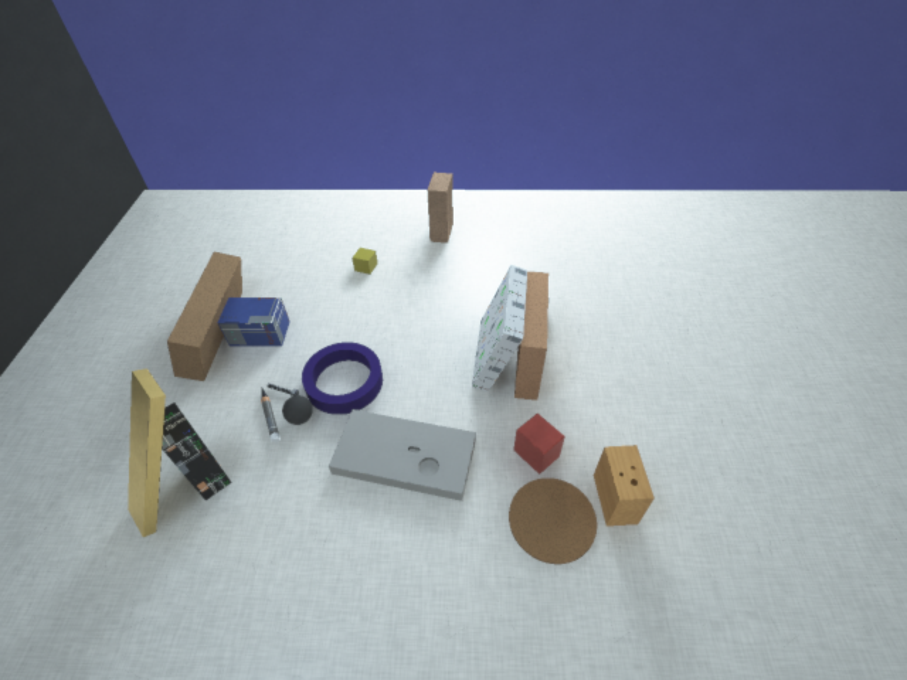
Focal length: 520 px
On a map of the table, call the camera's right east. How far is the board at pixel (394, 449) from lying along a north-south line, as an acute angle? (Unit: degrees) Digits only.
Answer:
76
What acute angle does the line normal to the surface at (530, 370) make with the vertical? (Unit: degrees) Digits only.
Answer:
90
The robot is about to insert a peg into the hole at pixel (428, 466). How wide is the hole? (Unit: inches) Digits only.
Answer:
0.9
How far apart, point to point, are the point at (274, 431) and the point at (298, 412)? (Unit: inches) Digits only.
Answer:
1.6
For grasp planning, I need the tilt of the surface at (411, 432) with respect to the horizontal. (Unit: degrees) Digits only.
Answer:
0
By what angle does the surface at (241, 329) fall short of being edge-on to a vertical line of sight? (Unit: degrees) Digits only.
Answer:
3
